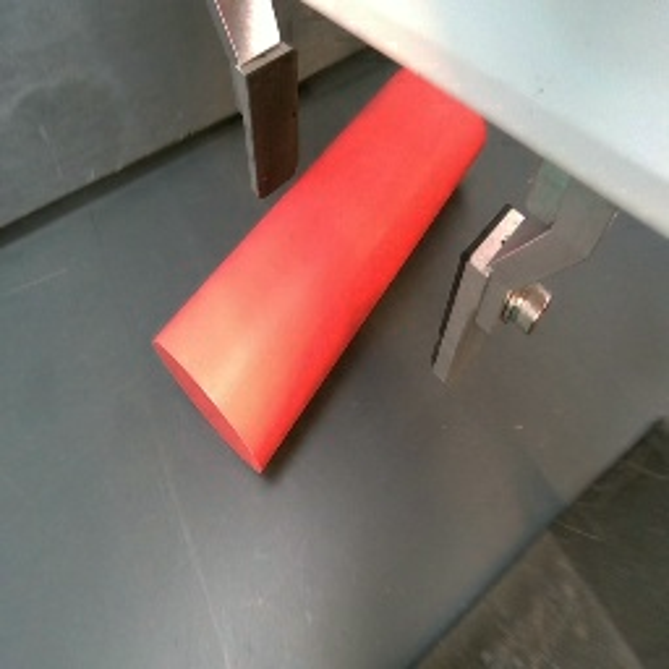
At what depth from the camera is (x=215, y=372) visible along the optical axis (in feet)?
0.405

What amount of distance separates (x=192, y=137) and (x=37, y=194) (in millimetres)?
78

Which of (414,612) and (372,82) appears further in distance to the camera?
(372,82)

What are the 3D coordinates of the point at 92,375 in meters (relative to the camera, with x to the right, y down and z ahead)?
(-0.096, 0.012, 0.167)

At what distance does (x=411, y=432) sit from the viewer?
5.94 inches

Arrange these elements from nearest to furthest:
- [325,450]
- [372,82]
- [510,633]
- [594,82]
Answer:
[594,82] → [510,633] → [325,450] → [372,82]

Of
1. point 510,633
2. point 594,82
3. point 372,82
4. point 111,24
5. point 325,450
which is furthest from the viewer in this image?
point 372,82

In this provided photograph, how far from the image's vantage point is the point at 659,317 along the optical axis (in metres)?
0.166

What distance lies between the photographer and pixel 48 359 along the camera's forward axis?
171 mm

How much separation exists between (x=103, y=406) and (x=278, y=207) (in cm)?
9.1

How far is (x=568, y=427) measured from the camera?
0.148 metres

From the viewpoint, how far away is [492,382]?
0.158m

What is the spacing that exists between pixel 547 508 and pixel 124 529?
0.475 feet

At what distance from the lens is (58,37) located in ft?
0.630

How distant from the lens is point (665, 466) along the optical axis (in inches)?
4.25

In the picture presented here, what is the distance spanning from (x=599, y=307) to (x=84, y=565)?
209 millimetres

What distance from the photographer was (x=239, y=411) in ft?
0.401

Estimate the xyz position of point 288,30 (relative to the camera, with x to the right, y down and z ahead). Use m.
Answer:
(-0.021, -0.129, 0.228)

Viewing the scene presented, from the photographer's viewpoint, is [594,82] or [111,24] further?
[111,24]

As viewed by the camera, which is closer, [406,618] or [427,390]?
[406,618]

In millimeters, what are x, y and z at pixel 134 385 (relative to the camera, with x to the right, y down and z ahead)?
(-77, 15, 164)

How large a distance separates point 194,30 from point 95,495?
0.176 m

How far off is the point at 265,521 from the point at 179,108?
0.167 m
